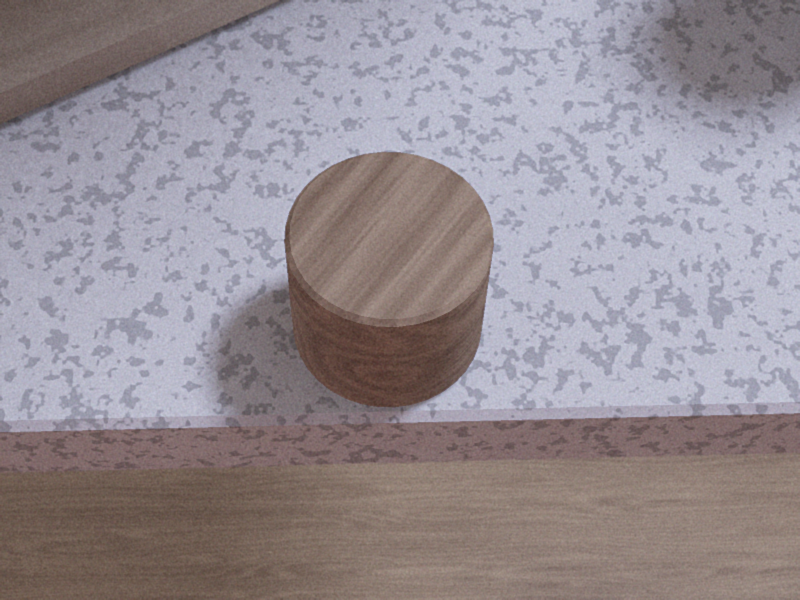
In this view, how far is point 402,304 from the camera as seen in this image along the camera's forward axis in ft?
0.93

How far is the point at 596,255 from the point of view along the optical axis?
0.34 m

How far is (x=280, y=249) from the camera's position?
33.7 cm

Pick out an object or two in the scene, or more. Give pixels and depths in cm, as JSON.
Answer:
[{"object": "cylinder", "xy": [388, 277], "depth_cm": 28.6}]

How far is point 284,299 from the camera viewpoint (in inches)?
12.98

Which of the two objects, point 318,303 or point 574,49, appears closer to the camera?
point 318,303

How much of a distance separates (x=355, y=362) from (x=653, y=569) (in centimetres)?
103.8

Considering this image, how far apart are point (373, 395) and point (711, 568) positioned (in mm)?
1040

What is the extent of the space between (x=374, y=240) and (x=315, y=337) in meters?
0.03

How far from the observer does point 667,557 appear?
1.28m

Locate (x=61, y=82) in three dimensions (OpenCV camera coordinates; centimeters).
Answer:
(-8.8, -5.7, 35.3)

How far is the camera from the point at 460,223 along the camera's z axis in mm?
293

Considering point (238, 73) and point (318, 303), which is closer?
point (318, 303)

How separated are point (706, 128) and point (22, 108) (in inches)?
7.08

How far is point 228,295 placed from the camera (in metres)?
0.33

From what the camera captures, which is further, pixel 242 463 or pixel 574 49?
pixel 574 49

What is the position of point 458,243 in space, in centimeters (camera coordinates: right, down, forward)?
(1.3, -1.2, 29.1)

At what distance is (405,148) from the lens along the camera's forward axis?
0.35 m
